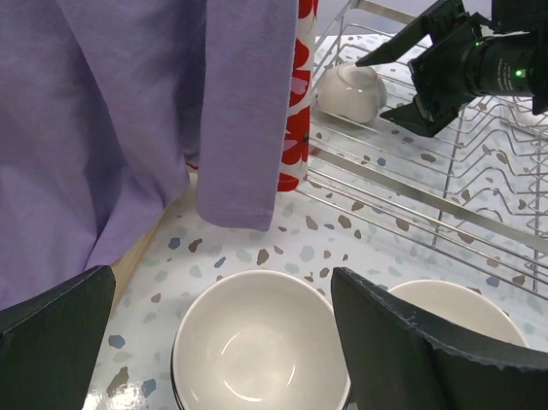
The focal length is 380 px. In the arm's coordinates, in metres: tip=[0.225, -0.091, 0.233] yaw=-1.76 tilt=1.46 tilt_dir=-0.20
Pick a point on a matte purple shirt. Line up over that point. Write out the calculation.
Matte purple shirt: at (75, 89)
Where the gripper would land: (214, 373)
Error right in the picture ≈ -0.096 m
Error up in the picture ≈ 0.140 m
Picture right, in the arm's axes = (cos(yaw), sin(yaw)) = (cos(-1.76), sin(-1.76)) = (-0.188, -0.982)
Picture up, in the arm's axes = (-sin(yaw), cos(yaw)) = (0.982, -0.188)
Move = error right × picture right + error up × picture up = -0.096 × (-0.188, -0.982) + 0.140 × (0.982, -0.188) = (0.156, 0.068) m
New position = tip + move = (0.225, -0.091) + (0.156, 0.068) = (0.381, -0.023) m
Distance to move = √(0.156² + 0.068²) = 0.170 m
Lined up before the move (within 0.02 m)? 0.170 ≥ 0.02, so no
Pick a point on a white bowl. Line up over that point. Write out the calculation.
White bowl: at (452, 302)
Where the gripper would land: (214, 373)
Error right in the picture ≈ 0.193 m
Error up in the picture ≈ 0.053 m
Picture right, in the arm's axes = (cos(yaw), sin(yaw)) = (cos(-1.76), sin(-1.76)) = (-0.188, -0.982)
Picture up, in the arm's axes = (-sin(yaw), cos(yaw)) = (0.982, -0.188)
Move = error right × picture right + error up × picture up = 0.193 × (-0.188, -0.982) + 0.053 × (0.982, -0.188) = (0.016, -0.199) m
New position = tip + move = (0.225, -0.091) + (0.016, -0.199) = (0.241, -0.290) m
Distance to move = √(0.016² + (-0.199)²) = 0.200 m
Lined up before the move (within 0.02 m)? 0.200 ≥ 0.02, so no
